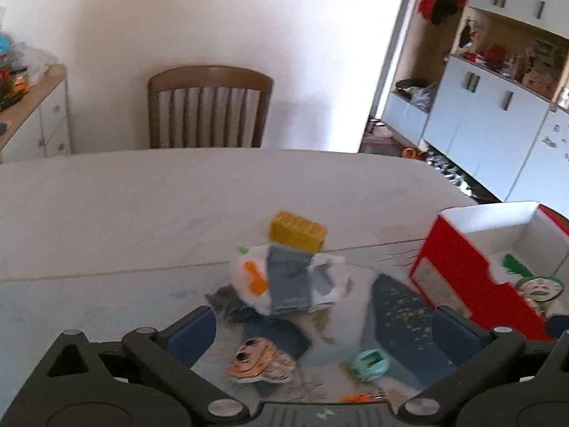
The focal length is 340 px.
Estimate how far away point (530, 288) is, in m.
0.42
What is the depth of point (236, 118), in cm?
117.6
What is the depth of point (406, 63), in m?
2.91
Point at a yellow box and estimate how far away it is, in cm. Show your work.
Position in the image: (291, 230)
Edges: (271, 223), (324, 240)
Apparent size = √((324 - 271)² + (240 - 223)²) = 56 px
True size ≈ 7.2 cm
Depth = focal length × true size / apparent size = 340 × 7.2 / 56 = 43.7 cm
